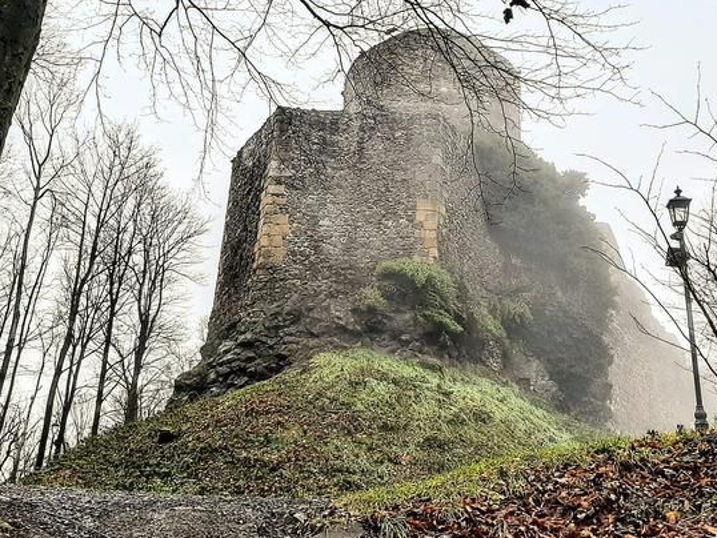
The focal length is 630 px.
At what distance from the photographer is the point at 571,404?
634 inches

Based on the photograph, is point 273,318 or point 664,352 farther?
point 664,352

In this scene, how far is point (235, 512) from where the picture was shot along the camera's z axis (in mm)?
4941

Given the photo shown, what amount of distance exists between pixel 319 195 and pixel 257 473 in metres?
7.26

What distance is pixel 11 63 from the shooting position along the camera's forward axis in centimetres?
276

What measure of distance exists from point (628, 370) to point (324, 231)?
56.5ft

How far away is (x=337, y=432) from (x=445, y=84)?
12805 millimetres

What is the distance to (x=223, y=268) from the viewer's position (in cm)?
1572

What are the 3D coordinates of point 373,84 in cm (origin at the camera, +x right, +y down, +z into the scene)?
(14, -166, 573)

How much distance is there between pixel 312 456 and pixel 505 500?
4.50 m

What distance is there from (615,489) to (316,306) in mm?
9226

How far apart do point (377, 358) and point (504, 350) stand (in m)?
4.35

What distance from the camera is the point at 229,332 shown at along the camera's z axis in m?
13.6

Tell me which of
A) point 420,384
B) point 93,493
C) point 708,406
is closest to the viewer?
point 93,493

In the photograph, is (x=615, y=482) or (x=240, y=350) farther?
(x=240, y=350)

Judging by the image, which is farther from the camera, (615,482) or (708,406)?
(708,406)

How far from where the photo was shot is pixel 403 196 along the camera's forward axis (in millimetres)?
14173

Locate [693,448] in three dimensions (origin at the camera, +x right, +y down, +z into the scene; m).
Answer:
(2.47, 1.32, 4.60)

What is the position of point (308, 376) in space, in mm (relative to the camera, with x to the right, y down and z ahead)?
(-867, 1863, 10963)

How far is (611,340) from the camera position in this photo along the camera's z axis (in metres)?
23.0

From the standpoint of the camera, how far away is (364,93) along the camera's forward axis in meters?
5.56

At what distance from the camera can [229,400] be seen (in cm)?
1068

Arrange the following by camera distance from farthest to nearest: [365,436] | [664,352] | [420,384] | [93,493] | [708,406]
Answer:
[708,406], [664,352], [420,384], [365,436], [93,493]
